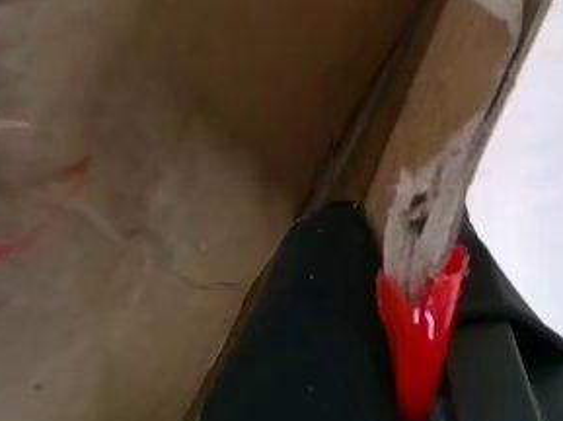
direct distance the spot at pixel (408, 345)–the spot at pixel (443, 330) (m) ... 0.003
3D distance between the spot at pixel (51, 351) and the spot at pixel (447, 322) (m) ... 0.056
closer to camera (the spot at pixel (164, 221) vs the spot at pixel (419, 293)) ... spot at pixel (419, 293)
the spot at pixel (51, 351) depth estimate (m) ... 0.098
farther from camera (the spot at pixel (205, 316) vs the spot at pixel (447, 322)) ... spot at pixel (205, 316)
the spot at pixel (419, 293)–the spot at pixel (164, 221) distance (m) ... 0.052
